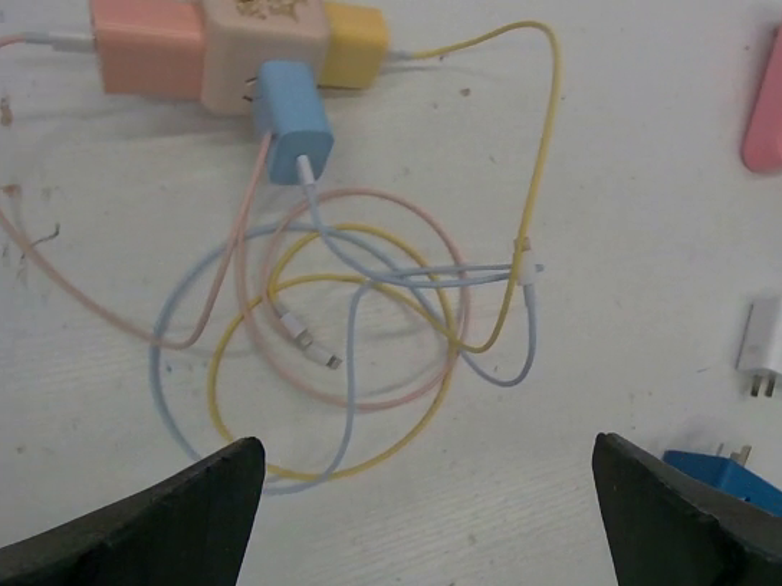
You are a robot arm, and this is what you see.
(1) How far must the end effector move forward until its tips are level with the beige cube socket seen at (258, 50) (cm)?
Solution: 19.5
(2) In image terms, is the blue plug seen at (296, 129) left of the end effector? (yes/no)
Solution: Yes
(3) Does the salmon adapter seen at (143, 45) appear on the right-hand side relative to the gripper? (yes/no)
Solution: No
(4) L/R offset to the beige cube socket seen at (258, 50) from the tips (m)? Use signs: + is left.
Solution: 0.084
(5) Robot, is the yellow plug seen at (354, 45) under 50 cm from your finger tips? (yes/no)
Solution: Yes
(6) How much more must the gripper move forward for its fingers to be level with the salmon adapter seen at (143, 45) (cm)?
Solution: 18.2
